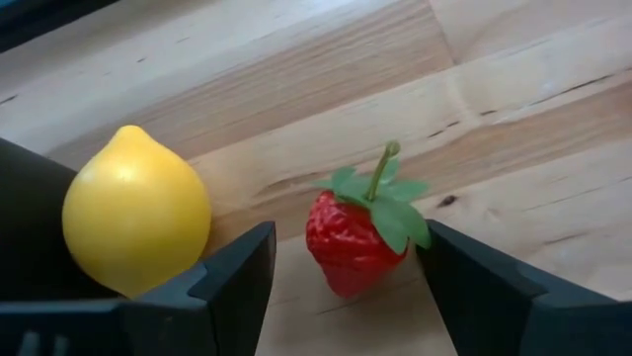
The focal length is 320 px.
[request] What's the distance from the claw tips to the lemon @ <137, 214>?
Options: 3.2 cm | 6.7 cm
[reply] 6.7 cm
